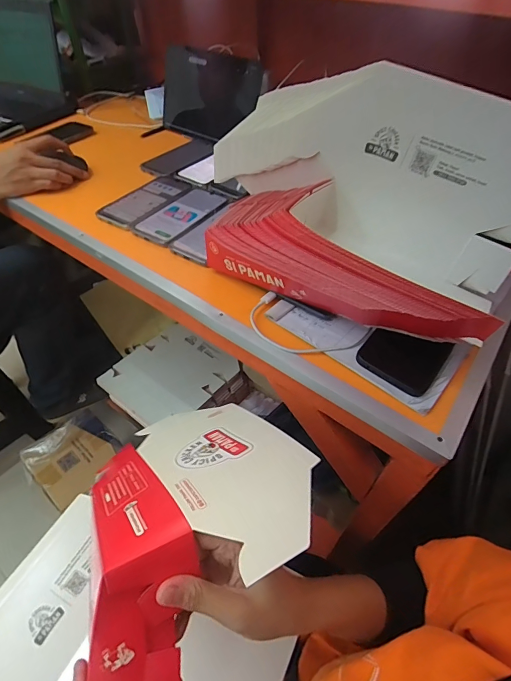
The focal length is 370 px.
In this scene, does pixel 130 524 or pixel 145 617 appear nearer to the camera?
pixel 145 617

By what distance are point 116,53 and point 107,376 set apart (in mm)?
924

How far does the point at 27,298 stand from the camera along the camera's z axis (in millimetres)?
854

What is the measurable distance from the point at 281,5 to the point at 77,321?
3.062 feet

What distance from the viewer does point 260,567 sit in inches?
9.21

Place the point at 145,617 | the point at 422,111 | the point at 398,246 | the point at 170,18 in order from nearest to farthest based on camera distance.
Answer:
the point at 145,617 → the point at 422,111 → the point at 398,246 → the point at 170,18

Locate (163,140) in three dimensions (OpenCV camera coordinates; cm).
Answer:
(-20.8, -45.2, 84.1)

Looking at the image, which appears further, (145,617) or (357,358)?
(357,358)

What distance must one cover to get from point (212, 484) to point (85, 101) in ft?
3.71

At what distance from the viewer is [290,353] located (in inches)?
16.84

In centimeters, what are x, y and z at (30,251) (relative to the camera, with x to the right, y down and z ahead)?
(-49.5, -19.5, 82.1)

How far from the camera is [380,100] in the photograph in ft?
1.32

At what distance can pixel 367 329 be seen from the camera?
1.463ft

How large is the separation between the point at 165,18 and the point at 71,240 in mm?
847

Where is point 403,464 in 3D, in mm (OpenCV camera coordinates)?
(161, 135, 405)

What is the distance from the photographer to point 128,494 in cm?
32.6

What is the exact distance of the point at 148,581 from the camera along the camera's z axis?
24.8 centimetres

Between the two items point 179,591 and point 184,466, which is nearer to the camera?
point 179,591

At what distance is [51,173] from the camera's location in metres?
0.66

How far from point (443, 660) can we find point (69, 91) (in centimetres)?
134.9

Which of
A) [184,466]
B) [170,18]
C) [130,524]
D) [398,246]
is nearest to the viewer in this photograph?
[130,524]

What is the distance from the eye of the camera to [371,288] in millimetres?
366

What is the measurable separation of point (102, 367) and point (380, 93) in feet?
3.35
